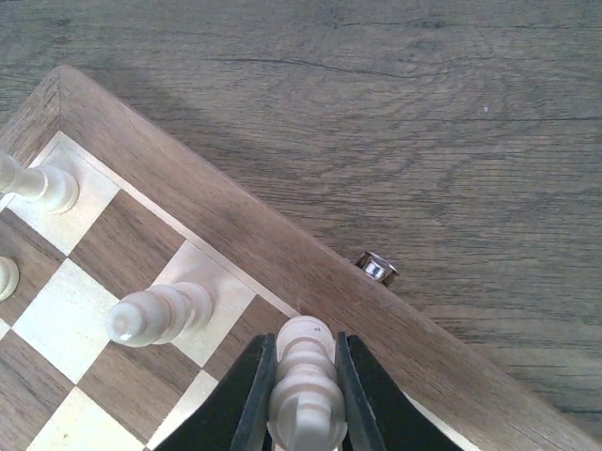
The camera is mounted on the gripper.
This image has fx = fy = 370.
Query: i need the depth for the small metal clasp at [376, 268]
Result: 12.9 centimetres
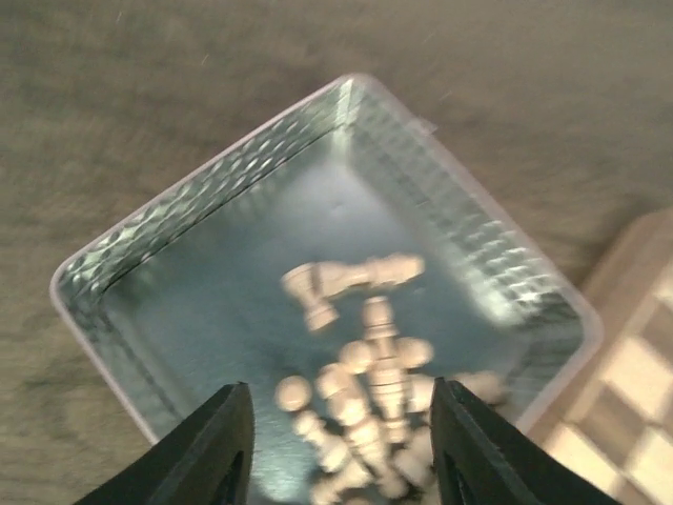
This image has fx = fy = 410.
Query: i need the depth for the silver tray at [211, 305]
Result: 21.2 centimetres
